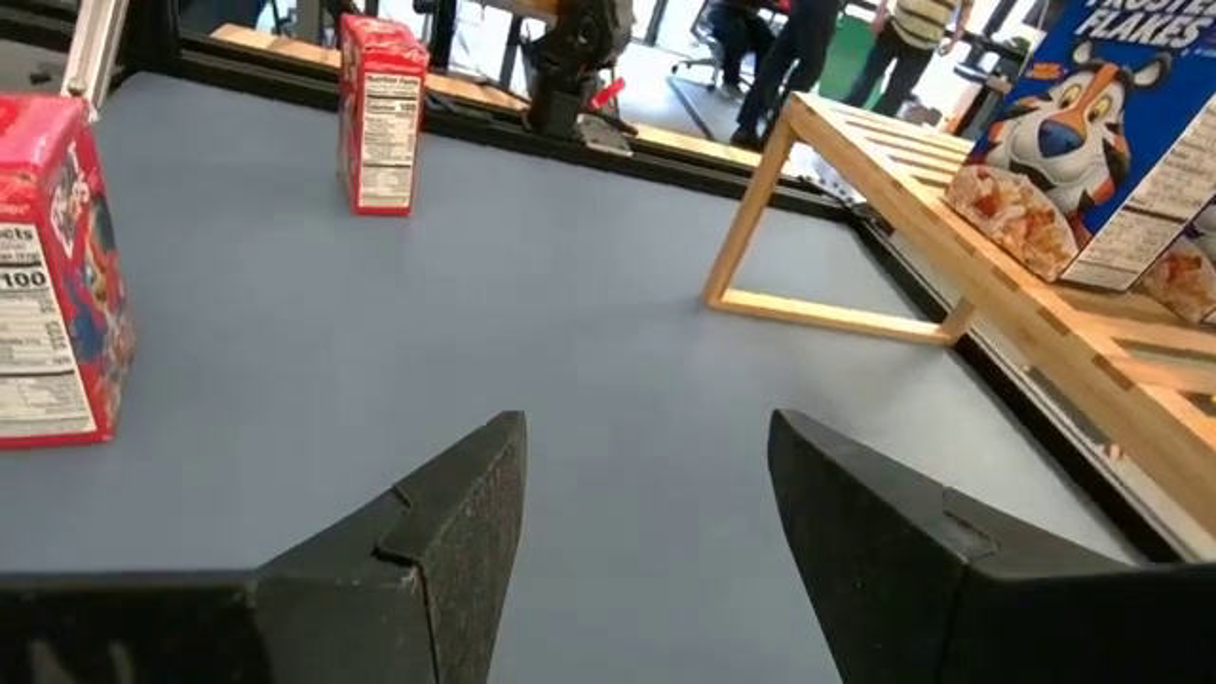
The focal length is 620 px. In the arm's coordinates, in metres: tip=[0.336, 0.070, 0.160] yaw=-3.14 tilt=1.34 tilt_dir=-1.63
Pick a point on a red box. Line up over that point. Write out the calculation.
Red box: pixel (65, 322)
Going straight down, the gripper lands: below the image
Offset right in the image ≈ -0.188 m
Offset up in the image ≈ 0.101 m
Image right, in the arm's axes = (cos(yaw), sin(yaw)) = (cos(-3.14), sin(-3.14)) = (-1.000, -0.002)
Image up, in the arm's axes = (-sin(yaw), cos(yaw)) = (0.002, -1.000)
Move = offset right * image right + offset up * image up = -0.188 * (-1.000, -0.002) + 0.101 * (0.002, -1.000) = (0.188, -0.101) m
Target = tip + move = (0.336, 0.070) + (0.188, -0.101) = (0.524, -0.031) m
Distance to move = sqrt(0.188^2 + (-0.101)^2) = 0.213 m
Lined up already (within 0.02 m)? 0.213 >= 0.02, so no
